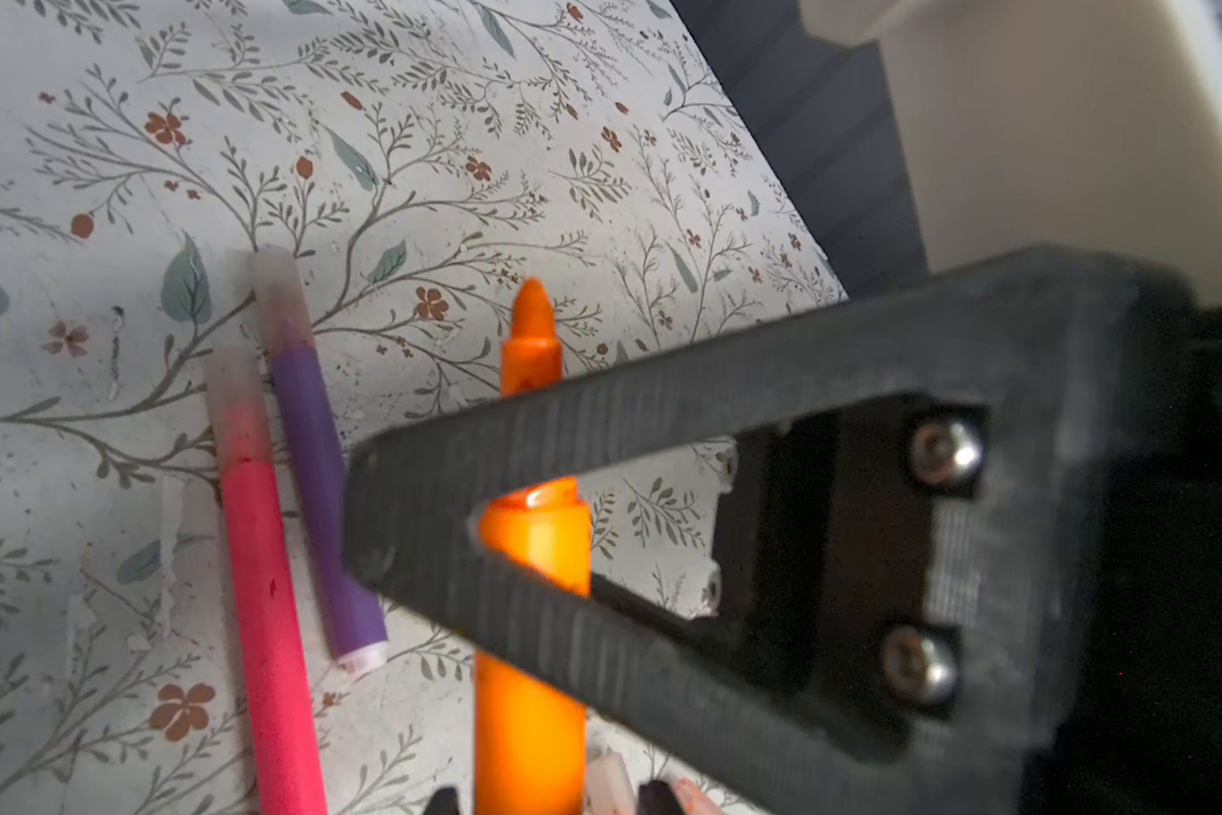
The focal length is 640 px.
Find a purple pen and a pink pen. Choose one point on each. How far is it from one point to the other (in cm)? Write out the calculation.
Purple pen: at (353, 612), depth ≈ 18.9 cm
Pink pen: at (290, 779), depth ≈ 16.3 cm
Offset in the image plane ≈ 3.4 cm
Depth offset = 18.9 - 16.3 = 2.6 cm
Straight-line distance = sqrt(offset in the image plane^2 + depth offset^2) = sqrt(3.4^2 + 2.6^2) = 4.3 cm
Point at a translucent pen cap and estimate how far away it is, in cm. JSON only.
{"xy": [283, 315], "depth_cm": 21.1}
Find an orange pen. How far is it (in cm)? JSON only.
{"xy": [543, 775], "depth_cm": 8.1}
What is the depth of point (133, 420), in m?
0.18
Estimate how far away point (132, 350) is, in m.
0.19
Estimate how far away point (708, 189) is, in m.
0.46
